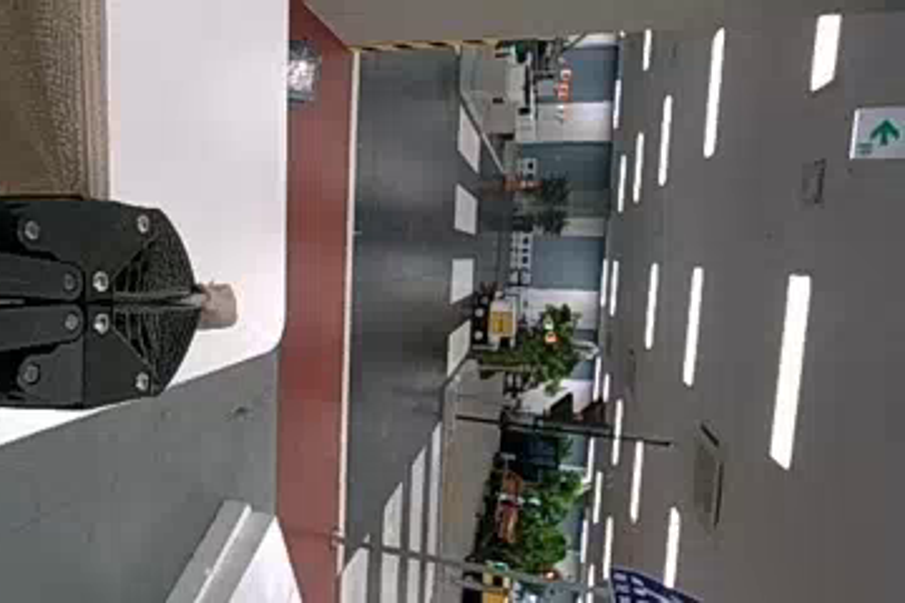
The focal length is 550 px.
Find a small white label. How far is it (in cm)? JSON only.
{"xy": [876, 144], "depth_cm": 246.3}
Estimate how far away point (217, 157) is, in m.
0.518
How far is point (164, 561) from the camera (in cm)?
171.6
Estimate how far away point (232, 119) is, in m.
0.538
